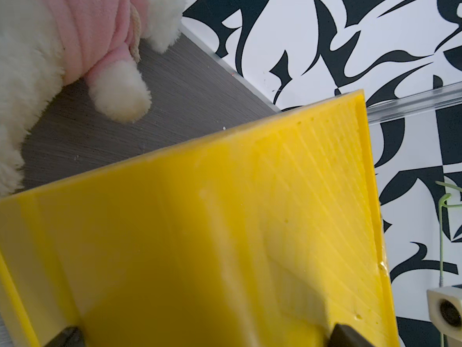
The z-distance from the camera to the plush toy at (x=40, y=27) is 156 mm.
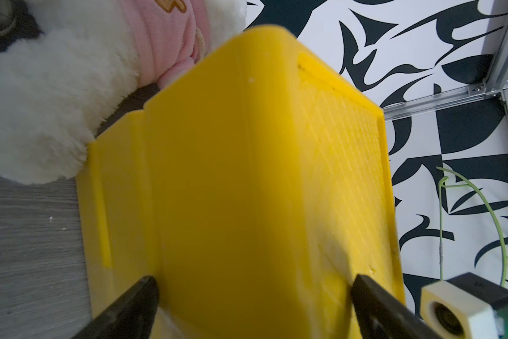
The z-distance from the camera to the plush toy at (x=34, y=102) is 127 mm.
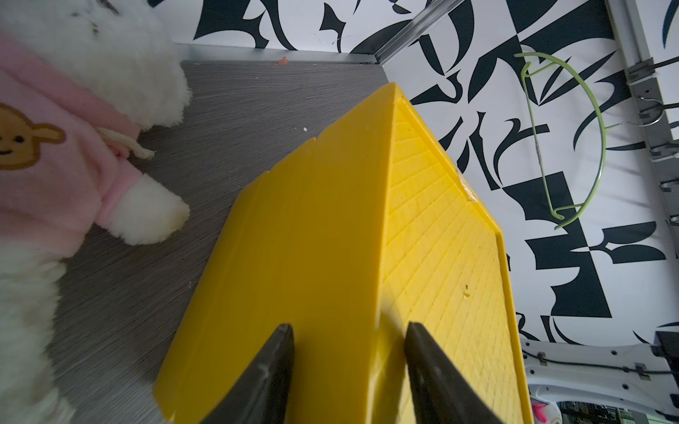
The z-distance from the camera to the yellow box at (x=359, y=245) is 101 mm.
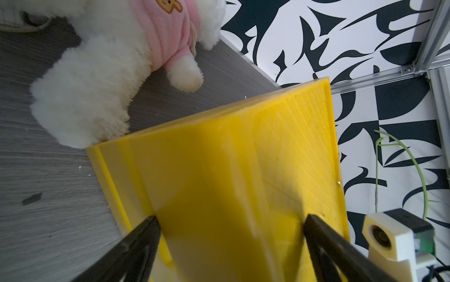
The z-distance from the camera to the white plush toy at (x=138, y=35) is 156 mm.
